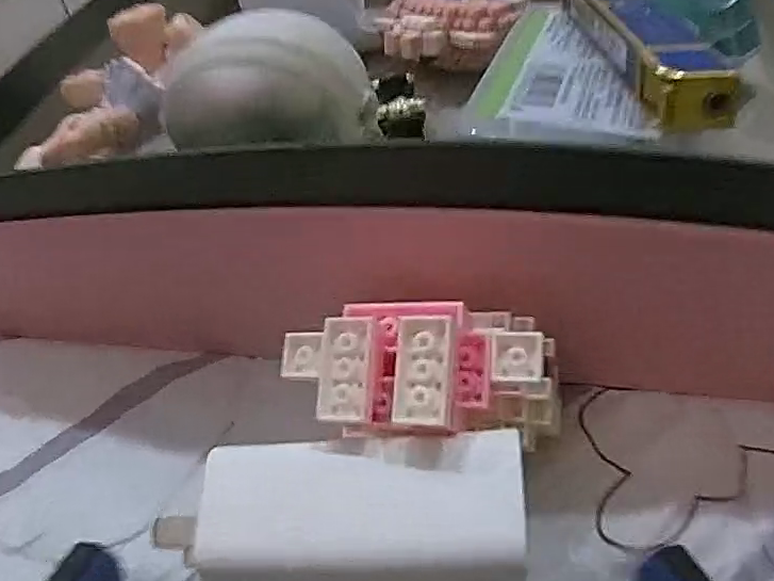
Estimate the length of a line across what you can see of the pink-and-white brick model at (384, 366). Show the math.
Real size ≈ 4.5 cm
Endpoints: (283, 358), (557, 380)
Apparent size = √((557 − 283)² + (380 − 358)²) = 275 px
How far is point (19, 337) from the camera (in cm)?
17.9
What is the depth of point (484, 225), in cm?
11.0
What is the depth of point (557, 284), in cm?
11.6
